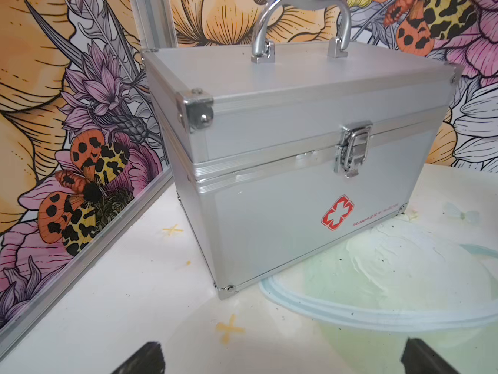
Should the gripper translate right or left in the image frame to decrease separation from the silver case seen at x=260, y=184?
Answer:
left
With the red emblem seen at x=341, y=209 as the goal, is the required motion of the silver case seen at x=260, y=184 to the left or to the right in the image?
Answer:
right
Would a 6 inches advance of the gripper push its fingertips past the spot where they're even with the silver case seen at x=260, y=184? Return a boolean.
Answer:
true
